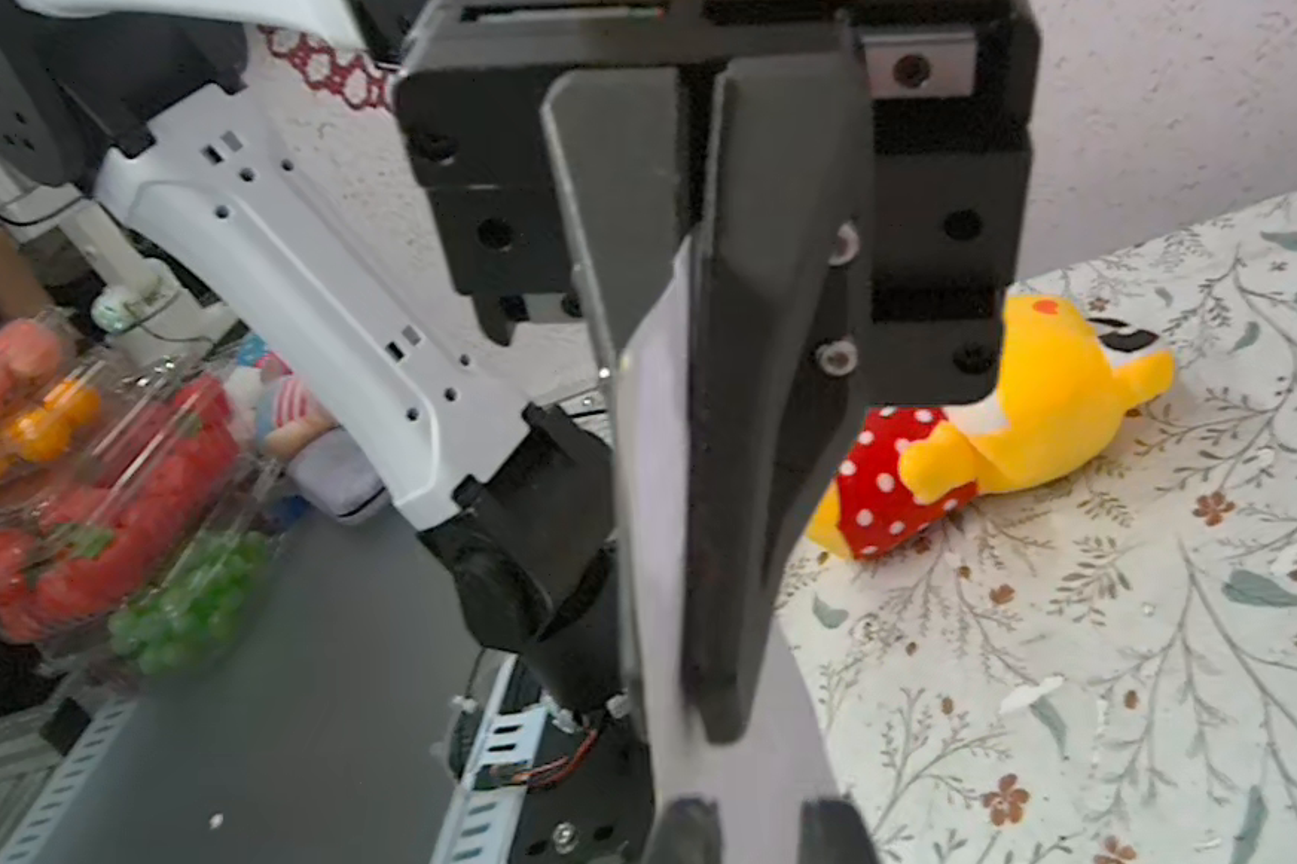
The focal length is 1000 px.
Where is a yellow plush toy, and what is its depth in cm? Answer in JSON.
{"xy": [924, 464], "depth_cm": 48.5}
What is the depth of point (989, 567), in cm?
49.7
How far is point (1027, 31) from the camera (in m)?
0.152
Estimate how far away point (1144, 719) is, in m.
0.400
